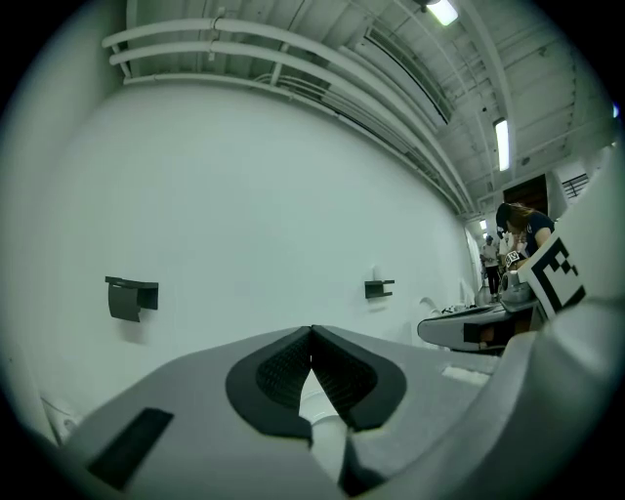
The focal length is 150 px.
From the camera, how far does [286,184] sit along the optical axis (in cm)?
72.8

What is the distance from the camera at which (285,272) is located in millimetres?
620

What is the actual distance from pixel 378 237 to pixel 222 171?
100.0cm

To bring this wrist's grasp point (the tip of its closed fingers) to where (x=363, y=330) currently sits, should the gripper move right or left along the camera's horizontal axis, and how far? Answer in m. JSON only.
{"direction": "right", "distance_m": 0.280}

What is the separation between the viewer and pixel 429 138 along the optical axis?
1.121 m

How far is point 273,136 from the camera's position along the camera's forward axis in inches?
30.39

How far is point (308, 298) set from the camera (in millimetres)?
639

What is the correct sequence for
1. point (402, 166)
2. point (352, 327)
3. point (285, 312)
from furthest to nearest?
point (402, 166)
point (352, 327)
point (285, 312)

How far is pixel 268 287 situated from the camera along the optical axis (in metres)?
0.573

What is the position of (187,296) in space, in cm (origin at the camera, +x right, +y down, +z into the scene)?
(-44.8, 16.5, 43.0)

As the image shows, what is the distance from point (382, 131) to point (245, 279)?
186.4 cm

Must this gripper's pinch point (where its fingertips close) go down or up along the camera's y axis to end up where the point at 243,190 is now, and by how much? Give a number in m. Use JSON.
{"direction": "up", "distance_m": 0.331}

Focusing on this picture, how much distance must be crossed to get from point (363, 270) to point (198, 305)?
81.4 cm

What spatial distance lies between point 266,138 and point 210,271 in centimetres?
81.0

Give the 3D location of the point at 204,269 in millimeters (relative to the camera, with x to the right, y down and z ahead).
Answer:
(-400, 67, 479)

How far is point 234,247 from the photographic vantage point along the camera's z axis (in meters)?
0.549

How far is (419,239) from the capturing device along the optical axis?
1271mm

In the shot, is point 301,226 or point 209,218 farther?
point 301,226

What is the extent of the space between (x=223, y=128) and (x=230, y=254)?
0.755 meters

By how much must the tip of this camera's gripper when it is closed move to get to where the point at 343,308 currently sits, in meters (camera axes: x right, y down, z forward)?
(0.151, 0.235, 0.597)

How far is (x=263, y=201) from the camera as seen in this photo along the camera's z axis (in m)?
0.648

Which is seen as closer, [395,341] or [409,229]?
[395,341]

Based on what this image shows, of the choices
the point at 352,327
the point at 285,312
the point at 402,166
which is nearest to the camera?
the point at 285,312

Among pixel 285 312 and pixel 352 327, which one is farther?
pixel 352 327

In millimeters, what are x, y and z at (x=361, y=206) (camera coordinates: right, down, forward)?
(343, -306, 956)

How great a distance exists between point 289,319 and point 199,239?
48.5 centimetres

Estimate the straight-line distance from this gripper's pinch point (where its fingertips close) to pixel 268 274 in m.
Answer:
0.512
